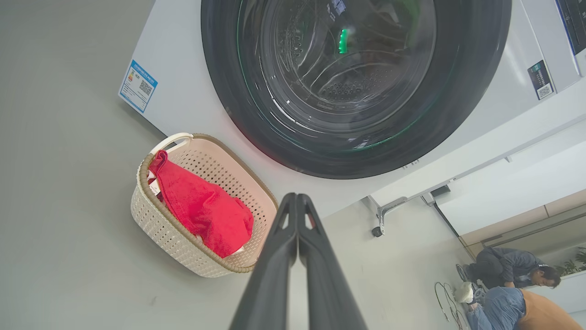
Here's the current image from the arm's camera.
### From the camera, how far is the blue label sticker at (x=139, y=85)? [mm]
Depth: 499 mm.

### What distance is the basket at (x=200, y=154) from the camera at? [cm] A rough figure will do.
About 54 cm.

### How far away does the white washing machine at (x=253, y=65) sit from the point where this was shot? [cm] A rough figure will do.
The depth is 44 cm.

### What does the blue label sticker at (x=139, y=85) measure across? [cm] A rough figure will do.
Just about 7 cm.

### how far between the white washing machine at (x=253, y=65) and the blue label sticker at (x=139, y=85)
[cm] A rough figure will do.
About 28 cm, straight-line.

